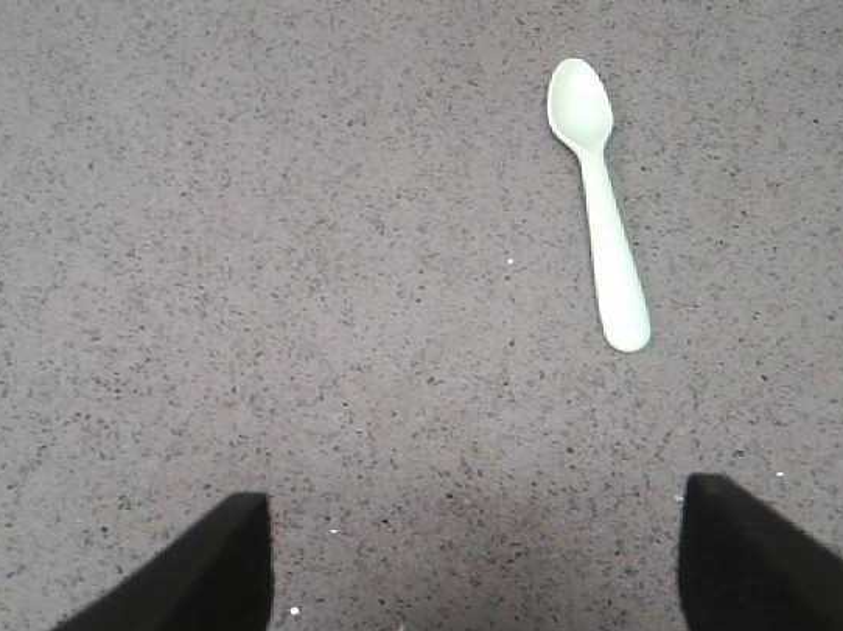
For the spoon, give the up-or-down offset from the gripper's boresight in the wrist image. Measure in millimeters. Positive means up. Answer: +32
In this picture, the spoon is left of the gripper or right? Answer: right
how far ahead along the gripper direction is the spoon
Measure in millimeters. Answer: 296
